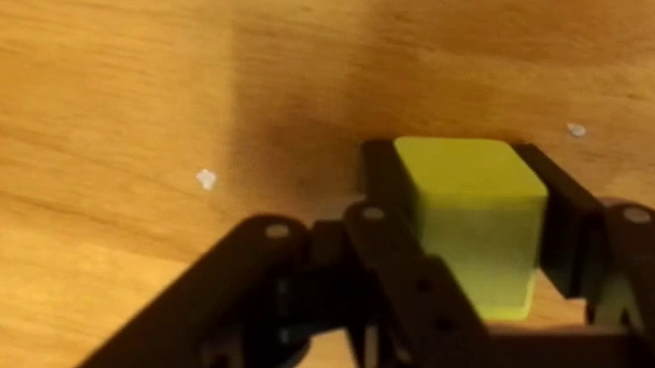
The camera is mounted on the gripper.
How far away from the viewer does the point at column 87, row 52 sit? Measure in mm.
The depth is 161 millimetres.
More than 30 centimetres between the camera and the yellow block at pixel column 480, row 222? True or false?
false
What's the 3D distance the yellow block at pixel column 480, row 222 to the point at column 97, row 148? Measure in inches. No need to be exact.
Best guess: 4 inches.
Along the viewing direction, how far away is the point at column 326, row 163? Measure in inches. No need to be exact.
Around 7 inches.
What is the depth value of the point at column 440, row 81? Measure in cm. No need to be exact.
16 centimetres from the camera.
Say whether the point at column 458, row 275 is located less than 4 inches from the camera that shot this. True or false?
false
